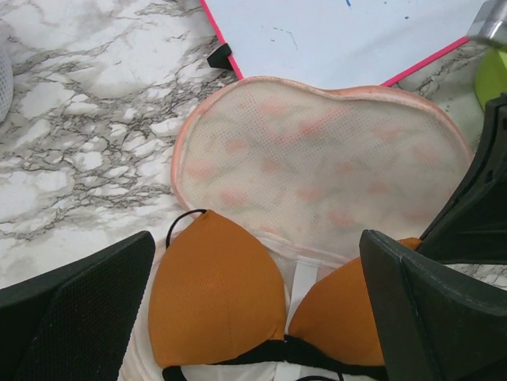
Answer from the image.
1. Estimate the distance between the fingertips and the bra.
About 160 millimetres
